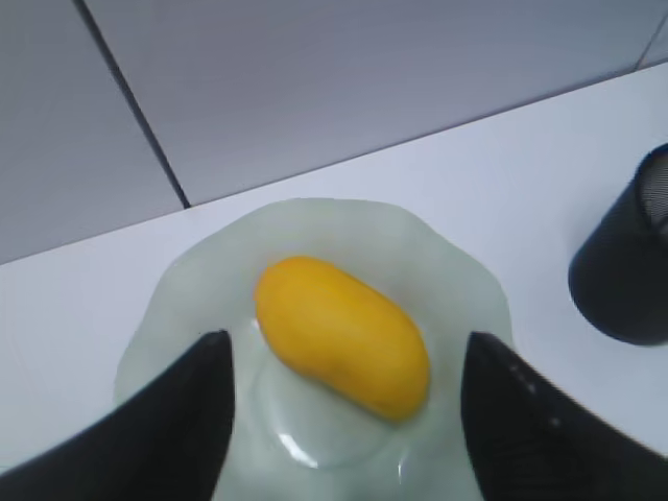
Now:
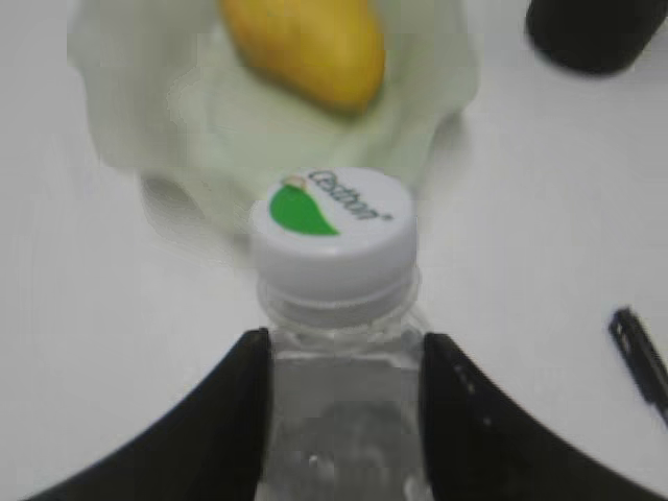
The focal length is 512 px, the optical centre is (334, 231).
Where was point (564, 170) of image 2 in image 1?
[661, 427]
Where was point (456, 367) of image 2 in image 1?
on the gripper
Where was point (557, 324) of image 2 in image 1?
out of view
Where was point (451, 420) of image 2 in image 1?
on the gripper
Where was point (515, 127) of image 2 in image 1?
[598, 361]
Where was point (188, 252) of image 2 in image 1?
out of view
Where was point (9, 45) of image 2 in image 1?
[14, 253]
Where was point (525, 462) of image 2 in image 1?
on the gripper
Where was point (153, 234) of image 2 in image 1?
out of view
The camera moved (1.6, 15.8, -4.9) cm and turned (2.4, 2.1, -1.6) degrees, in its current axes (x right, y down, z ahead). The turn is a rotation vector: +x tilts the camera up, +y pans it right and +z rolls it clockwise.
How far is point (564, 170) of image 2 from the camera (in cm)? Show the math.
Same point in image 1: (661, 427)
Lens distortion: small
With the camera's turn undone = (661, 427) rotated by (-2.4, -2.1, 1.6) degrees = (635, 456)
Disparity in y = 456 - 170 = 286 px
Pixels from centre = 456 - 231 = 225 px
Depth = (focal length * move down - pixels from centre * move ahead) / disparity = (512 * 15.8 - 225 * (-4.9)) / 286 = (8089.6 - (-1102.5)) / 286 = 9192.1 / 286 = 32.1 cm
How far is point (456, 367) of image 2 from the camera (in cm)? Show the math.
Same point in image 1: it moves with the camera, so can't triangulate
Depth by eye ≈ 9.8 cm
